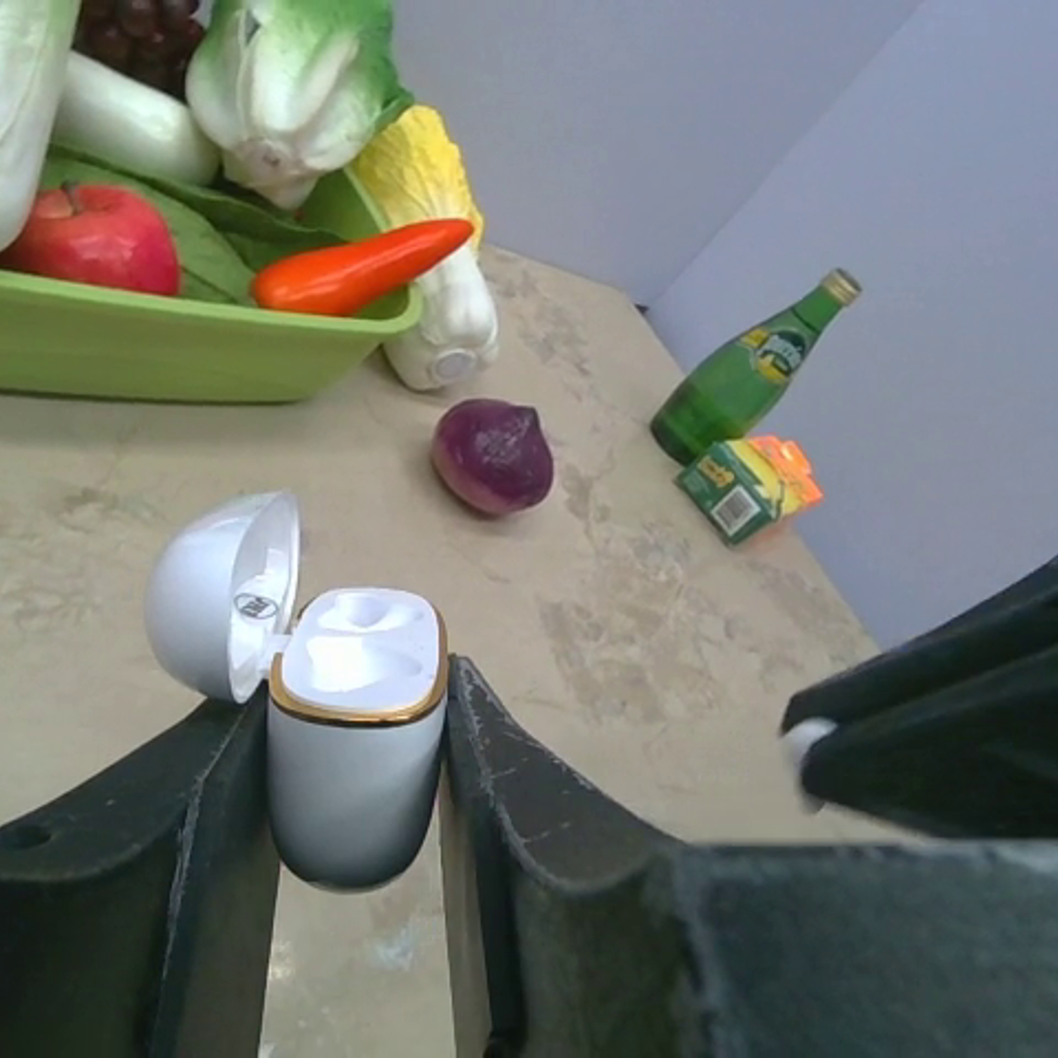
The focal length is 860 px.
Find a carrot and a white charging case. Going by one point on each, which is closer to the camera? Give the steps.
Carrot: pixel (336, 281), depth ≈ 44.1 cm
White charging case: pixel (355, 673), depth ≈ 10.7 cm
Comparison: 10.7 < 44.1
Closer: white charging case
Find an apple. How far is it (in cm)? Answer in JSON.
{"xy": [91, 232], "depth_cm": 35.2}
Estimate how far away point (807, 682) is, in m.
0.613
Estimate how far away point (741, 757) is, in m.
0.511
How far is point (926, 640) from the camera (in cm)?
20.5
